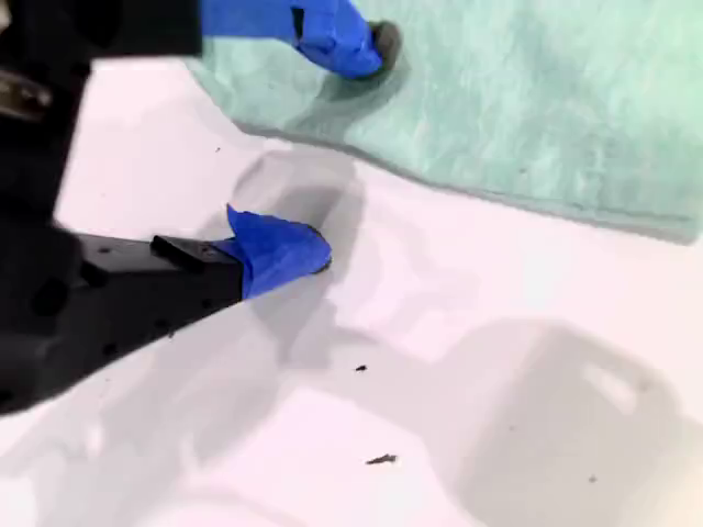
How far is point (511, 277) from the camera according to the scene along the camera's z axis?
4.71 inches
